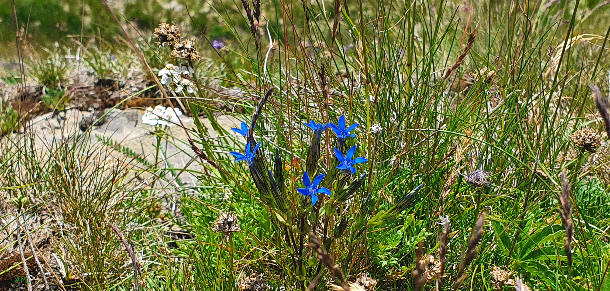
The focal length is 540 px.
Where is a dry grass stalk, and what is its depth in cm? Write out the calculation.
Location: (567, 216)
Edges: (564, 171), (570, 266)
Span in the image = sqrt((570 - 564)^2 + (266 - 171)^2) = 95 px
Physical span ≈ 4.0 cm
Distance from the camera = focal length * physical span / span in the image = 540 * 4.0 / 95 = 22.7 cm
